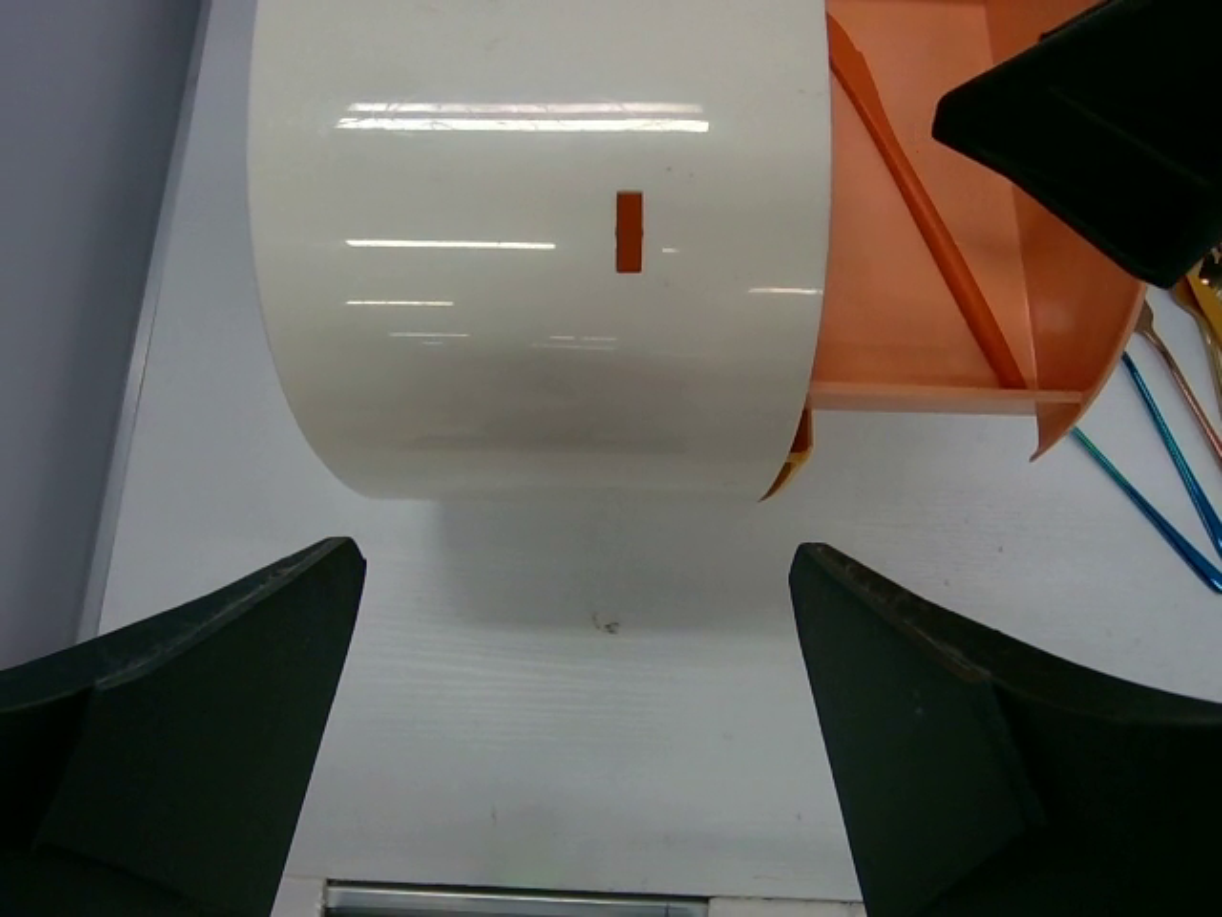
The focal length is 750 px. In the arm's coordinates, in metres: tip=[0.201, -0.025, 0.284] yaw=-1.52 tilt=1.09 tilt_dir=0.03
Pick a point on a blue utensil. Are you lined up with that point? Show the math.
Blue utensil: at (1180, 545)
Spot straight below the gripper: (573, 604)
Gap right in the image ~ 0.355 m
Gap up in the image ~ 0.033 m
Image right, in the arm's axes = (cos(yaw), sin(yaw)) = (cos(-1.52), sin(-1.52)) = (0.051, -0.999)
Image up, in the arm's axes = (-sin(yaw), cos(yaw)) = (0.999, 0.051)
Move = gap right * image right + gap up * image up = 0.355 * (0.051, -0.999) + 0.033 * (0.999, 0.051) = (0.051, -0.353) m
Target = tip + move = (0.201, -0.025) + (0.051, -0.353) = (0.252, -0.378) m
Distance to move = sqrt(0.051**2 + (-0.353)**2) = 0.357 m
Lined up (within 0.02 m)? 0.357 >= 0.02, so no
